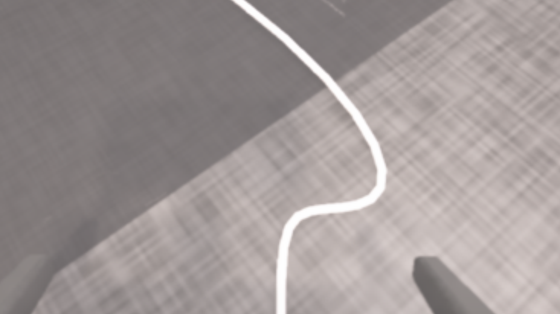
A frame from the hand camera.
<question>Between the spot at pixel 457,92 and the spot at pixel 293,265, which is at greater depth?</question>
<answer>Of the pair the spot at pixel 457,92 and the spot at pixel 293,265, the one farther out is the spot at pixel 457,92.</answer>
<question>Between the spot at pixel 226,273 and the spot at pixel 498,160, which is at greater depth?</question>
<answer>Of the pair the spot at pixel 226,273 and the spot at pixel 498,160, the one farther out is the spot at pixel 498,160.</answer>
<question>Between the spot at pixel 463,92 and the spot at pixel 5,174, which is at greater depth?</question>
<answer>Of the pair the spot at pixel 463,92 and the spot at pixel 5,174, the one farther out is the spot at pixel 463,92.</answer>
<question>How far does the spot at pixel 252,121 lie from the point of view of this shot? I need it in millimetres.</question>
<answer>The range from the camera to the spot at pixel 252,121 is 232 mm.</answer>
